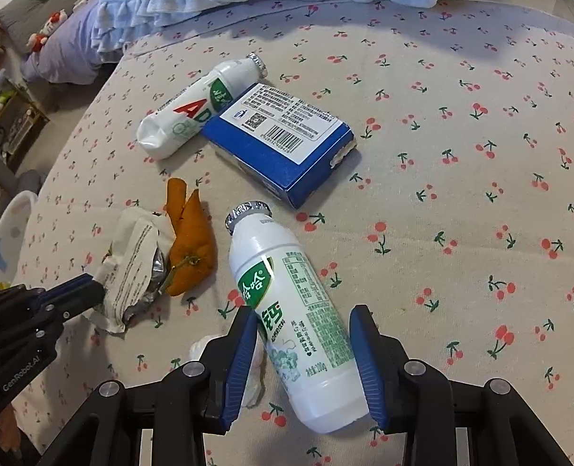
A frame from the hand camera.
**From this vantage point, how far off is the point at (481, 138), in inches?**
6.2 in

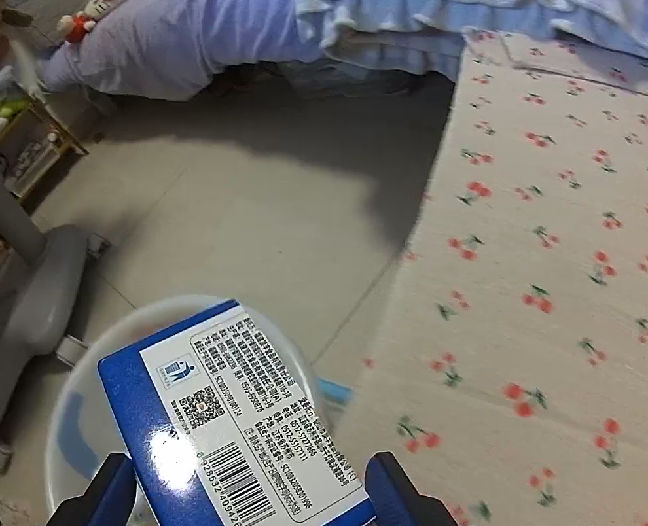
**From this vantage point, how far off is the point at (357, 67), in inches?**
30.8 in

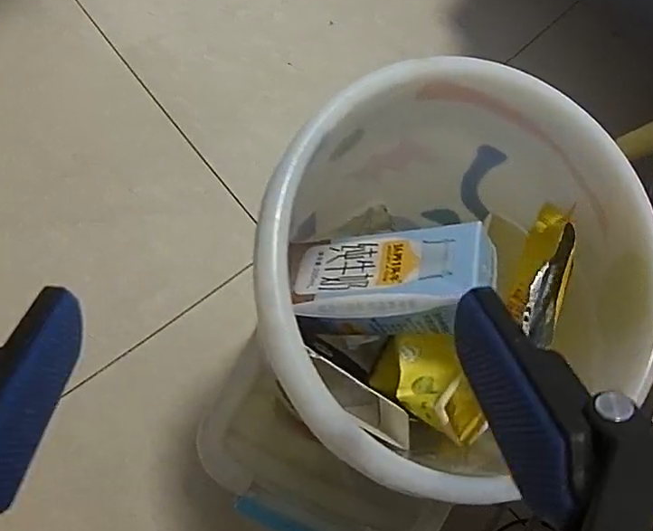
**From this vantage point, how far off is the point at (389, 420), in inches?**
12.1 in

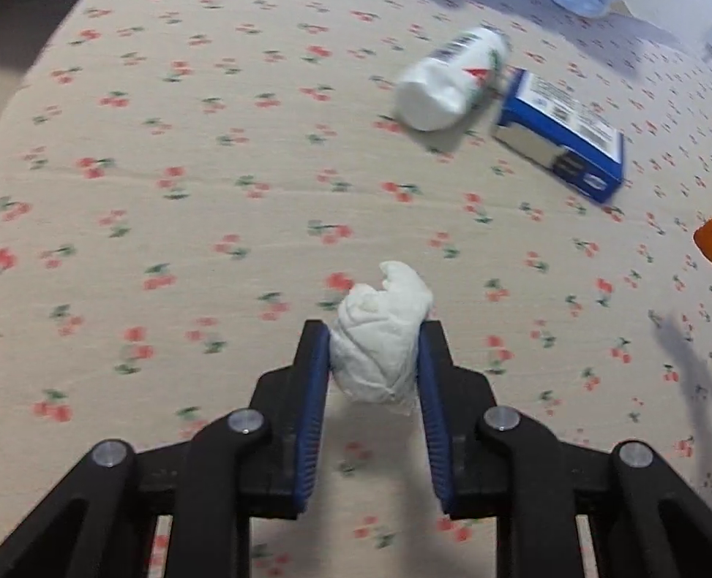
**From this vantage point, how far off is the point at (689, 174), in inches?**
12.3 in

